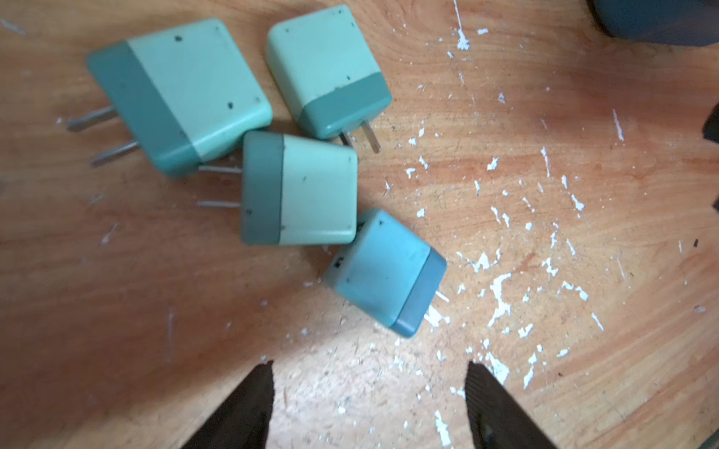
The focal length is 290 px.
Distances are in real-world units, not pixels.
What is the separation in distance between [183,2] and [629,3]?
0.980 ft

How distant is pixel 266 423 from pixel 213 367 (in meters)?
0.051

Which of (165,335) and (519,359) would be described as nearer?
(165,335)

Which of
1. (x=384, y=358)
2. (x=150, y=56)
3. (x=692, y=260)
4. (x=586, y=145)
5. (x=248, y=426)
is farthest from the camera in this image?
(x=692, y=260)

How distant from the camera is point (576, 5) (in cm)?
22.6

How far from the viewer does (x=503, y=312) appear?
0.187 m

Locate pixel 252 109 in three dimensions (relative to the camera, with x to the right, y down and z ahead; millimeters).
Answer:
(-40, -41, 108)

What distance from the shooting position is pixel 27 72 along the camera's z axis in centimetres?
10.4

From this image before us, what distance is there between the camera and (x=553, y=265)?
0.677 ft

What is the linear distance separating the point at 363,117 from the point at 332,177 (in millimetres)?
31

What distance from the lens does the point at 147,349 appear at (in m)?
0.116

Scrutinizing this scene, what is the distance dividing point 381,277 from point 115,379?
108mm

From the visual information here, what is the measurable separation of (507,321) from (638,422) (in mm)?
176

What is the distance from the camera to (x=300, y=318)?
0.139 meters

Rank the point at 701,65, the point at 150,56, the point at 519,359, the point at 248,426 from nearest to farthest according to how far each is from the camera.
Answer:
the point at 248,426
the point at 150,56
the point at 519,359
the point at 701,65

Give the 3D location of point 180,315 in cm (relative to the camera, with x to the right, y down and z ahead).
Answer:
(-7.3, 3.5, 12.0)

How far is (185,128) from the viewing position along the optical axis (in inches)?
3.89

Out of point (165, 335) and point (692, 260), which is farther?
point (692, 260)

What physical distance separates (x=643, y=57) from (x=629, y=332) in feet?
0.792

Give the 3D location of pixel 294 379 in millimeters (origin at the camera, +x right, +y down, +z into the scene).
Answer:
(-30, 67, 137)

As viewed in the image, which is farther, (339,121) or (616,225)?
(616,225)

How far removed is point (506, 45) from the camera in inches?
7.65

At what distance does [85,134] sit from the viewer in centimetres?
11.0
